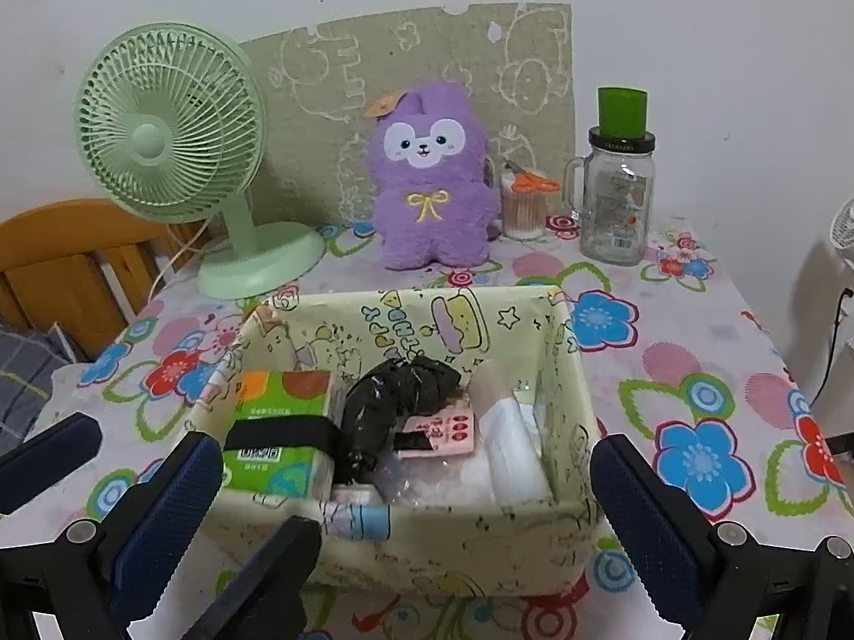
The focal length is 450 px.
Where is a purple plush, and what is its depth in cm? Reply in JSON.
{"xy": [435, 208], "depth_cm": 46.1}
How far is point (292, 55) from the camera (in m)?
0.51
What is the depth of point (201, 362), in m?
0.41
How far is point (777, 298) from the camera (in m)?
0.58
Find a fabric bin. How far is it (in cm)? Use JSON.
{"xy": [535, 547], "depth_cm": 15.5}
